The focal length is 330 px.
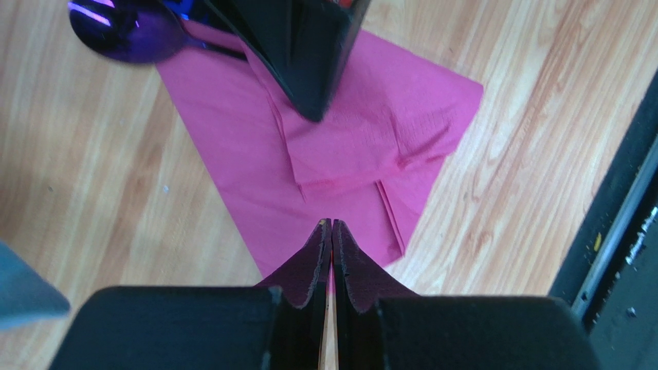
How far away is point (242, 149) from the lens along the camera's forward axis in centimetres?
19.5

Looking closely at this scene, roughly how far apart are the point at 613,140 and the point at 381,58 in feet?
0.516

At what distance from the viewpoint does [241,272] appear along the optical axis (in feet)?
0.669

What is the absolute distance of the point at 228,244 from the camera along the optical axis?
0.201 meters

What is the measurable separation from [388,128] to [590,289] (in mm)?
176

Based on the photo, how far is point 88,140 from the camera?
0.189m

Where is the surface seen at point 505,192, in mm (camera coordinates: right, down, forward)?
(108, 3, 209)

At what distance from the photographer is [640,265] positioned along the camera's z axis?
8.62 inches

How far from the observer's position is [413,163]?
20.0cm

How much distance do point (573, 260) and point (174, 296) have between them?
0.844 ft

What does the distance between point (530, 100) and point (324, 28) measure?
0.145 meters

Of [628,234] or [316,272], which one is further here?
[628,234]

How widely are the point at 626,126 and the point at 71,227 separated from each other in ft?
1.133

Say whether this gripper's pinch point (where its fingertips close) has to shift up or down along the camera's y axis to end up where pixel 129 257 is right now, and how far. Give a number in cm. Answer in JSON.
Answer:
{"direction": "down", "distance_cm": 2.3}

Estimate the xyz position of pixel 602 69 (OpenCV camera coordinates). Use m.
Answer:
(0.165, -0.073, 0.203)

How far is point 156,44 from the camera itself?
177mm

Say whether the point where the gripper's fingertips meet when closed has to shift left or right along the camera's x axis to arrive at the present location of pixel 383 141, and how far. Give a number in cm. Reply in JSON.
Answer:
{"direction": "right", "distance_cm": 3.0}

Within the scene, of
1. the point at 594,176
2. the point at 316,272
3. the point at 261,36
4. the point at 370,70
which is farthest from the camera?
the point at 594,176

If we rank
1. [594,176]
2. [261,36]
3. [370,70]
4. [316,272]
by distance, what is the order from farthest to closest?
[594,176]
[370,70]
[261,36]
[316,272]

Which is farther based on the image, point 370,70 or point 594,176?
point 594,176

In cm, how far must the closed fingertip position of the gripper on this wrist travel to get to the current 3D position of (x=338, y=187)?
5.4

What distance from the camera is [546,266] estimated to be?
0.217 metres

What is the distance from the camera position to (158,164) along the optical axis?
0.193 metres

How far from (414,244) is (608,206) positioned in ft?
0.434

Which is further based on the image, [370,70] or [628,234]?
[628,234]

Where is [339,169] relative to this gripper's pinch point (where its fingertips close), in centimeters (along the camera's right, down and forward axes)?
(0.4, -3.0, 4.8)

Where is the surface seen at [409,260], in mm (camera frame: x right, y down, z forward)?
(48, 46, 210)
